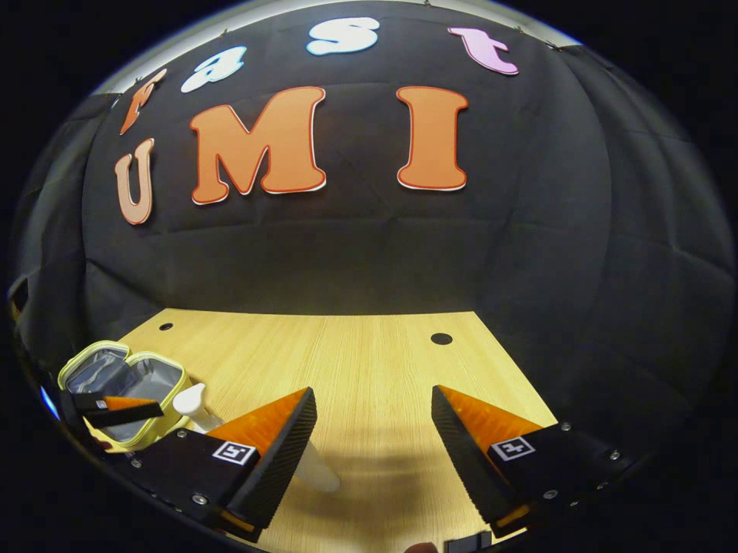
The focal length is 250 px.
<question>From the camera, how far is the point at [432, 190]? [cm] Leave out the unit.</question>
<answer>50.3</answer>
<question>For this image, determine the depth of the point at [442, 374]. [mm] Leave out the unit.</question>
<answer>426</answer>
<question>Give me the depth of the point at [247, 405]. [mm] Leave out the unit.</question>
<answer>343</answer>
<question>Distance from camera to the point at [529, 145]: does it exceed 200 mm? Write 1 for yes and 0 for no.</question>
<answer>1</answer>
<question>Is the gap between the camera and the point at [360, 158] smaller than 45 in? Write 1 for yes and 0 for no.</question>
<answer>1</answer>
